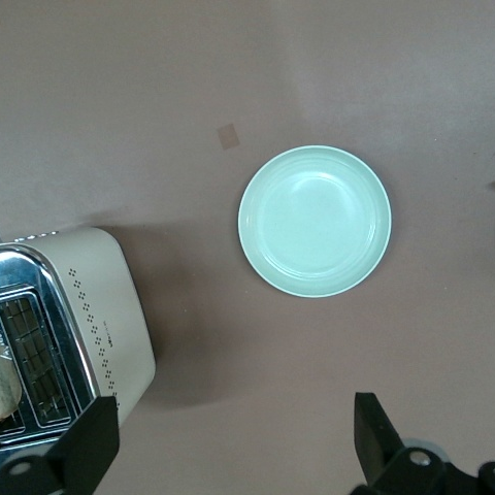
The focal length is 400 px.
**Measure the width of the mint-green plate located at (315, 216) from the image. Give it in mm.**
Approx. 199 mm

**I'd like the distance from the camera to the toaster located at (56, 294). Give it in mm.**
Approx. 392 mm

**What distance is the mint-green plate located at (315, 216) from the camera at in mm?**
Approx. 537 mm

